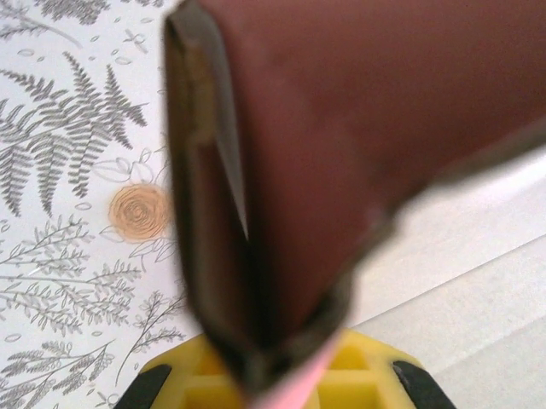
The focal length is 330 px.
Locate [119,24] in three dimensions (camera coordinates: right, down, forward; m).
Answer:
(-0.113, -0.131, 0.237)

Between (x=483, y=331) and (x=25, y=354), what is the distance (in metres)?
0.269

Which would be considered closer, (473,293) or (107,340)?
(473,293)

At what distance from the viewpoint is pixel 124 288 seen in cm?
22.3

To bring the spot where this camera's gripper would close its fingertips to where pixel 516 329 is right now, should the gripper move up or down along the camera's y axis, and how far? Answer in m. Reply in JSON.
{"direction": "down", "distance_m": 0.033}

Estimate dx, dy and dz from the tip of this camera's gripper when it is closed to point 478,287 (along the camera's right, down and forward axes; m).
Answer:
(0.106, 0.010, 0.082)

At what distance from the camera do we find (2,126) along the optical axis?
213mm

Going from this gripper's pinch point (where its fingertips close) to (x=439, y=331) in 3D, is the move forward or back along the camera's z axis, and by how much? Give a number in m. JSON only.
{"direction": "forward", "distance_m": 0.076}

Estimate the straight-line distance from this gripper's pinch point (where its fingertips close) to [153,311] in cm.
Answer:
16.3

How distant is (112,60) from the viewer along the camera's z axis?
23.4cm

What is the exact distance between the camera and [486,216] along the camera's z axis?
0.175 m

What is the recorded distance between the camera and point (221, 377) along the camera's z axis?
61mm

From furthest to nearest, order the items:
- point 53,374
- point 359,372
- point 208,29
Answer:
point 53,374, point 208,29, point 359,372

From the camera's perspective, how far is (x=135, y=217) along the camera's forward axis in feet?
0.751

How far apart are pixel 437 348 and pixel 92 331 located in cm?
20.9

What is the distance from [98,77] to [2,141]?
74 millimetres

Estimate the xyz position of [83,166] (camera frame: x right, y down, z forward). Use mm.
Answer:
(-130, -26, 223)

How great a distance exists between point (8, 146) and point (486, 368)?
31.1 cm

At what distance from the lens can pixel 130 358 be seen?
0.220 meters

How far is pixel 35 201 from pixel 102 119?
0.069 meters

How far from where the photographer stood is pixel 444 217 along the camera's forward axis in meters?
0.170

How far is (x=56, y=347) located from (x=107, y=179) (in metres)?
0.113

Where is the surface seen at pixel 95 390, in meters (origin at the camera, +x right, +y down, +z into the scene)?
(-0.117, 0.121, 0.214)

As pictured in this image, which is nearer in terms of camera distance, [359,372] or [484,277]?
[359,372]

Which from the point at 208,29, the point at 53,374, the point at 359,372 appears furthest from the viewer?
the point at 53,374

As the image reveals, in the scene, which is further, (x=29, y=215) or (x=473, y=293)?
(x=29, y=215)

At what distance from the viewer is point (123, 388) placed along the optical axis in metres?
0.218
